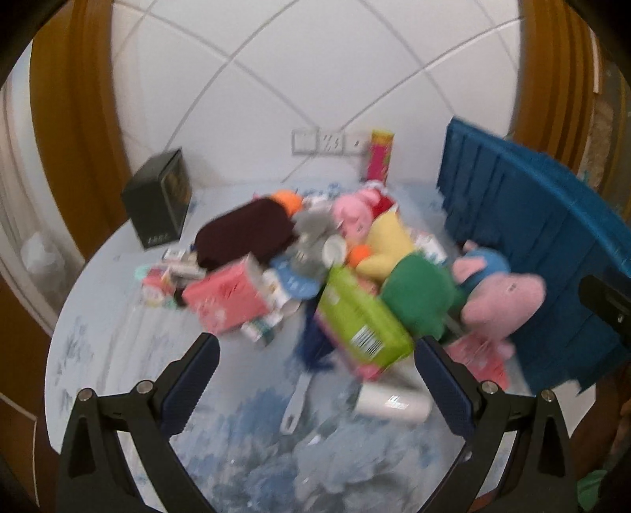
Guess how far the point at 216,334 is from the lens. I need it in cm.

The point at 216,334 appears at a camera distance of 37.2cm.

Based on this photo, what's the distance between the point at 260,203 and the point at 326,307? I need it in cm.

Straight-line distance, the point at 260,203 to the point at 326,307: 27.6cm.

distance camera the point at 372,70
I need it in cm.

The range from the camera to the point at 372,70 is 54.2cm.

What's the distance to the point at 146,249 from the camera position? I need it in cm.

In this image, the depth of the point at 146,249 is roughly 52.8cm.

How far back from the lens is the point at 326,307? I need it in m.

The z-distance from the camera to the point at 326,307 is 0.337m.

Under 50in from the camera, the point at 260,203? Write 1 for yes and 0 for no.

1

